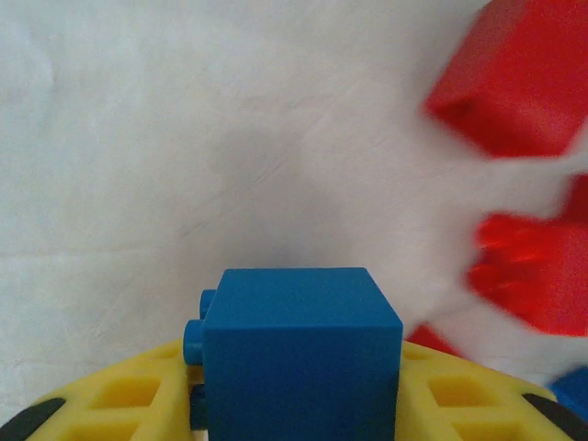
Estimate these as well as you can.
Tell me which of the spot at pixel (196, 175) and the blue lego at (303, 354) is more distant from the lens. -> The spot at pixel (196, 175).
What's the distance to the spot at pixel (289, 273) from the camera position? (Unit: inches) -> Roughly 3.7 in.
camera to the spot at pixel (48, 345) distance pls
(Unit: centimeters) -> Roughly 12.0 cm.
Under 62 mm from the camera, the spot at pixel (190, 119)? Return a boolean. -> False
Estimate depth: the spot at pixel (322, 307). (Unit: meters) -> Roughly 0.075 m.
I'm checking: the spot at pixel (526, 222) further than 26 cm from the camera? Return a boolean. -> False
